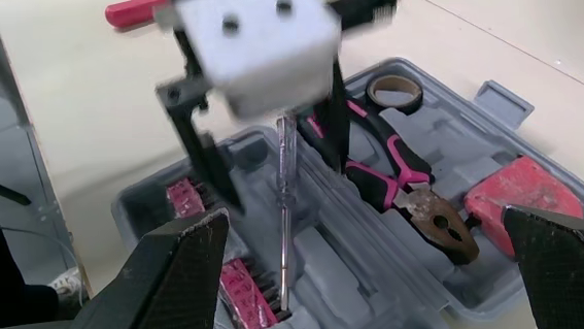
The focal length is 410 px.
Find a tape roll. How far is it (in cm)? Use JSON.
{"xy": [397, 92], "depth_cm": 32.0}
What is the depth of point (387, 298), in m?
0.215
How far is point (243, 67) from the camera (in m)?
0.126
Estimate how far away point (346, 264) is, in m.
0.231
